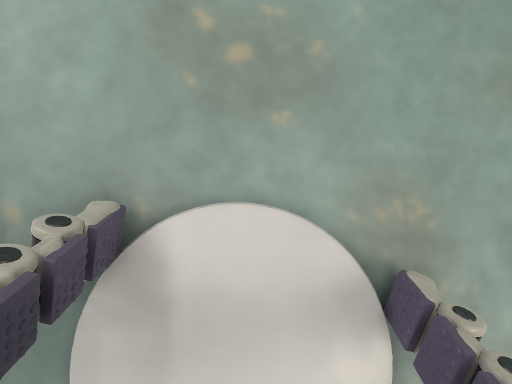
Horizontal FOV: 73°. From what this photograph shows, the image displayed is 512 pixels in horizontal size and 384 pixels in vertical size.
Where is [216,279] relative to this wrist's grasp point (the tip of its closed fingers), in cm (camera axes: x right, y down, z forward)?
(-1.8, 0.7, -0.4)

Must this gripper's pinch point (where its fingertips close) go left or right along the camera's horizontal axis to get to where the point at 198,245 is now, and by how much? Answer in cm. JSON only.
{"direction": "left", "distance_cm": 2.6}

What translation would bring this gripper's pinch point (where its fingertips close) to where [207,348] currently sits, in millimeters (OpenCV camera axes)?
(-21, 34, -8)

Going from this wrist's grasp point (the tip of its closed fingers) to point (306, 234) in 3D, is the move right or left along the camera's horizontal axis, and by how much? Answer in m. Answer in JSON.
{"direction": "right", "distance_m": 0.020}

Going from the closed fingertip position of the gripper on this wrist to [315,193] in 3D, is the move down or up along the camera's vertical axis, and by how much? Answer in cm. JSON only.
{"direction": "up", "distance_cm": 2.8}

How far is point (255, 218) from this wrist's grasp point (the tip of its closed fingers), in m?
0.018

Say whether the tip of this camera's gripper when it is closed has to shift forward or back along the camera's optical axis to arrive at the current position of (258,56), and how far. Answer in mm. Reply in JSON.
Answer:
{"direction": "forward", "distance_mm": 18}

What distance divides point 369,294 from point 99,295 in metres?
0.112

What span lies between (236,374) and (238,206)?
68 mm

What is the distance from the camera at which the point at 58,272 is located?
0.321 ft

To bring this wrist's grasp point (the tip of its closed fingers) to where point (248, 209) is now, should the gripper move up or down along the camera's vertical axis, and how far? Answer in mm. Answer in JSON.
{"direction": "up", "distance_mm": 22}

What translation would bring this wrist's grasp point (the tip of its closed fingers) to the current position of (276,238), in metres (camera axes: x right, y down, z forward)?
(0.007, -0.009, 0.000)

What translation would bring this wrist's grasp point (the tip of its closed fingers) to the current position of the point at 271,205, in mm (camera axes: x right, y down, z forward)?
(5, -23, 10)

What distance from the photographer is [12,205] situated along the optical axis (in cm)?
14.9

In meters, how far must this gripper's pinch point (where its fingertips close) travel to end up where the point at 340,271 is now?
0.035

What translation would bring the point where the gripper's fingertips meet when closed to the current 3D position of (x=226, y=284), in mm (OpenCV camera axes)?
(-14, 9, -4)

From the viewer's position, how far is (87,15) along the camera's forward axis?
162mm

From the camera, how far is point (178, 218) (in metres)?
0.146

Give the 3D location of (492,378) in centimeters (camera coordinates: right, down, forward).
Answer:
(6.3, 5.0, 9.2)
